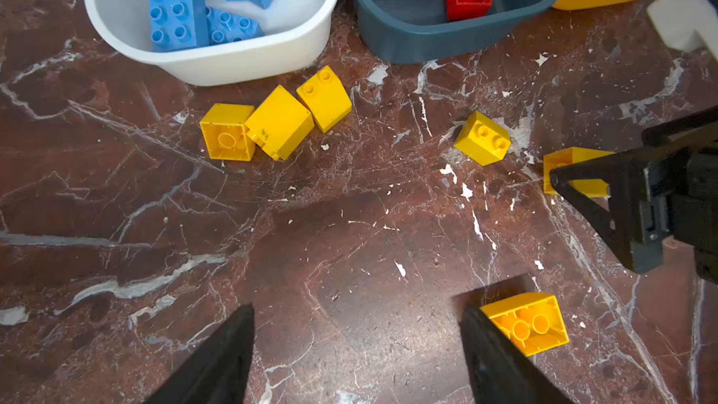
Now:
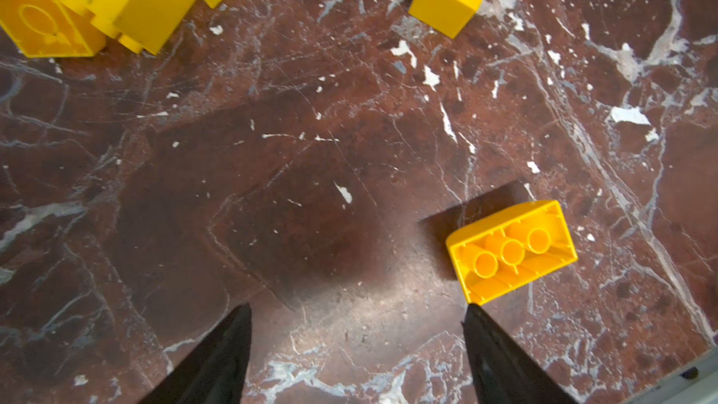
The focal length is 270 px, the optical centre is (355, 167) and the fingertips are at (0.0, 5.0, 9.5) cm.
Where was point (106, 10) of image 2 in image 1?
[274, 143]
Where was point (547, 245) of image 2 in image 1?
[546, 328]
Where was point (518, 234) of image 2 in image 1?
[525, 317]
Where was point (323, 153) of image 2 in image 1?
[388, 238]
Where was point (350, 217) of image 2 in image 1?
[403, 287]
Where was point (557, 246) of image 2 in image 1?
[554, 329]
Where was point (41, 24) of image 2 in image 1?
[227, 142]
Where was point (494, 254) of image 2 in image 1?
[507, 329]
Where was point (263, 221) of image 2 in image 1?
[343, 283]
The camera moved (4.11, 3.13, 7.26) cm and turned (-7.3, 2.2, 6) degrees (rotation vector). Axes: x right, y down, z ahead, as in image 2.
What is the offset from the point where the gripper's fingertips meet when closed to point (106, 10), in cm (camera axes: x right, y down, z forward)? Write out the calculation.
In image 1: (274, 143)
Lens distortion: small
With the camera's turn undone = (274, 143) rotated by (7.3, -2.2, -6) degrees = (257, 117)
Parallax in x = 257 - 106 = 151 px
Pixels from centre = 257 - 355 = -98 px
Depth = (focal length * move right - pixels from centre * move ahead) / parallax = (270 * 4.11 - (-98) * 7.26) / 151 = (1109.7 - (-711.48)) / 151 = 1821.18 / 151 = 12.1 cm
Right of the camera ~ -11.2 cm
Down from the camera ~ -6.6 cm
Offset = (right, down, depth) - fingertips = (-11.2, -6.6, 12.1) - (0.0, 5.0, 9.5) = (-11.2, -11.6, 2.6) cm
If I closed now, would that point be between the fingertips? no
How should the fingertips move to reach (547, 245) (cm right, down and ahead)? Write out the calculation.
In image 1: (546, 328)
Lens distortion: small, but non-square pixels can throw off triangulation
Estimated depth ~ 14.4 cm
Right of the camera ~ 10.2 cm
Down from the camera ~ 3.9 cm
Offset = (right, down, depth) - fingertips = (10.2, 3.9, 14.4) - (0.0, 5.0, 9.5) = (10.2, -1.1, 4.9) cm
If I closed now, would that point be between the fingertips? no
